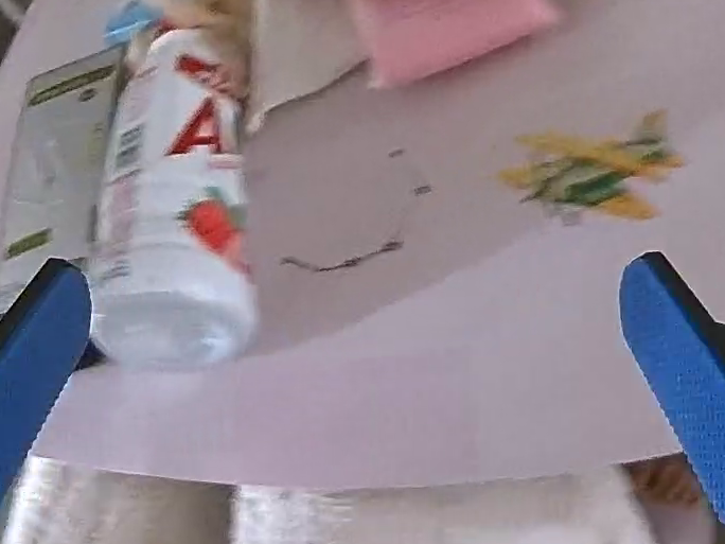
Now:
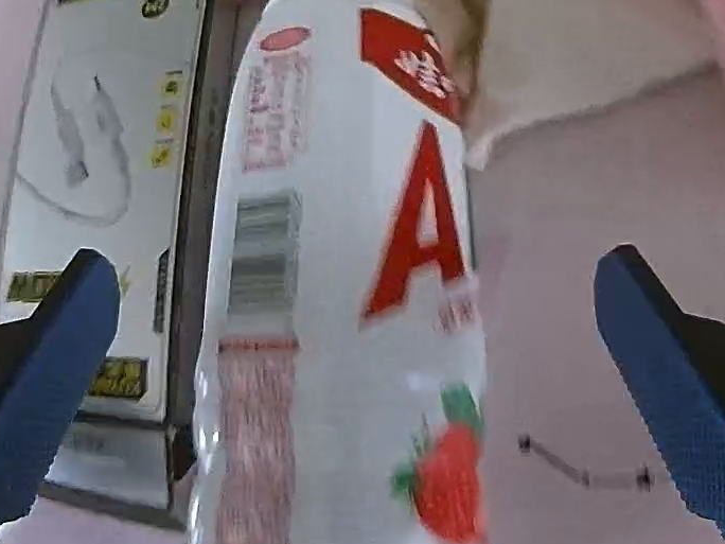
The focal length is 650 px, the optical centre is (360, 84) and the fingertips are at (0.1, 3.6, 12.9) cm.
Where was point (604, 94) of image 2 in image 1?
[319, 82]
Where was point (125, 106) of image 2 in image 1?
[72, 147]
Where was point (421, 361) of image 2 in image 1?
[194, 174]
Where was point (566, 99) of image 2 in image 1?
[297, 88]
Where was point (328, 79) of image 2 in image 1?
[160, 81]
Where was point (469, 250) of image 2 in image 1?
[227, 144]
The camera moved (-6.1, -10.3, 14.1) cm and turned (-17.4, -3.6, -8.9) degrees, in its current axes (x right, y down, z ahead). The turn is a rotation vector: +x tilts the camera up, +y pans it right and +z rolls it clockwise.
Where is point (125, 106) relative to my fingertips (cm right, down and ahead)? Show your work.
In image 1: (72, 147)
Lens distortion: large, but it mostly cancels out here
Corrected for the turn = (72, 147) rotated by (17.4, 3.6, 8.9) degrees = (122, -94)
Parallax in y = -94 - 106 = -200 px
Pixels from centre = -94 - 84 = -178 px
Depth = (focal length * move down - pixels from centre * move ahead) / parallax = (650 * (-10.3) - (-178) * 14.1) / (-200) = (-6695 - (-2509.8)) / (-200) = -4185.2 / (-200) = 20.9 cm
Right of the camera ~ -7.9 cm
Down from the camera ~ 0.8 cm
From the fingertips = (right, down, depth) - fingertips = (-7.9, 0.8, 20.9) - (0.1, 3.6, 12.9) = (-8.0, -2.8, 8.0) cm
Between the fingers? no
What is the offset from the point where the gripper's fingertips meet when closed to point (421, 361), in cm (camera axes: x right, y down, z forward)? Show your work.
In image 1: (194, 174)
Lens distortion: large, but it mostly cancels out here
Corrected for the turn = (194, 174) rotated by (17.4, 3.6, 8.9) degrees = (239, -48)
Parallax in y = -48 - 361 = -409 px
Pixels from centre = -48 - 84 = -132 px
Depth = (focal length * move down - pixels from centre * move ahead) / parallax = (650 * (-10.3) - (-132) * 14.1) / (-409) = (-6695 - (-1861.2)) / (-409) = -4833.8 / (-409) = 11.8 cm
Right of the camera ~ 1.2 cm
Down from the camera ~ 5.4 cm
From the fingertips = (right, down, depth) - fingertips = (1.2, 5.4, 11.8) - (0.1, 3.6, 12.9) = (1.1, 1.8, -1.1) cm
Between the fingers? maybe
